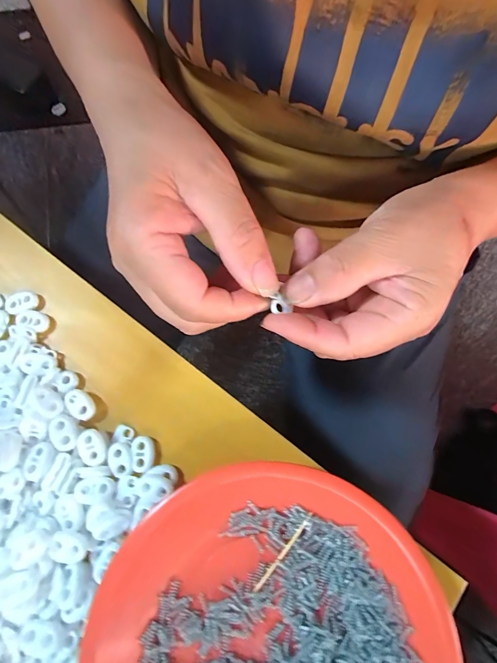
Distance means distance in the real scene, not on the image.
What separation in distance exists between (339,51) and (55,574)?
0.320 metres

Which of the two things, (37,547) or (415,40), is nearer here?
(415,40)

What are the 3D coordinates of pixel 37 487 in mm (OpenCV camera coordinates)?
(-131, 97, 202)

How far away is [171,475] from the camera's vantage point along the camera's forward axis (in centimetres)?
21.0

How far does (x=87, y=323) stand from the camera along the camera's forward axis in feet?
0.780

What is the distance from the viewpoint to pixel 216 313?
0.494ft

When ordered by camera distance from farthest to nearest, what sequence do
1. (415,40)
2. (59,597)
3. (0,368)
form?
(0,368) → (59,597) → (415,40)

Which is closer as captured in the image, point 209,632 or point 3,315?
point 209,632

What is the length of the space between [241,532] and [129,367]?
0.132 m

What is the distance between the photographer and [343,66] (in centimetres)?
16.3

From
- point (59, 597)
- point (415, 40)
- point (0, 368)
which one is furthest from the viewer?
point (0, 368)

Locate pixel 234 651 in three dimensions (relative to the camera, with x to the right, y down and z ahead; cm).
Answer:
(-0.8, 18.8, 19.2)

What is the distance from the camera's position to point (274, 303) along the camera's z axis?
0.162 m

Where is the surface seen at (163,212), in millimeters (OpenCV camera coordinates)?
(-36, -50, 138)

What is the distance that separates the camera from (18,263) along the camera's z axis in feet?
0.821

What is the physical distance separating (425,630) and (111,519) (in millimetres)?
188

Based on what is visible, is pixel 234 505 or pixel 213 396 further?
pixel 213 396

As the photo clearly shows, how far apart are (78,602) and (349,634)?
0.510 feet

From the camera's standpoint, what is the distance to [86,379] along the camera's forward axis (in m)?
0.228

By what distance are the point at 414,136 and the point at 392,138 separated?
1.1 cm

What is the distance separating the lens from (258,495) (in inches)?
8.06

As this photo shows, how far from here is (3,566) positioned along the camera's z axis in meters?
0.183

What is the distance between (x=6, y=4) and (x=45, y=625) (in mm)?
1705
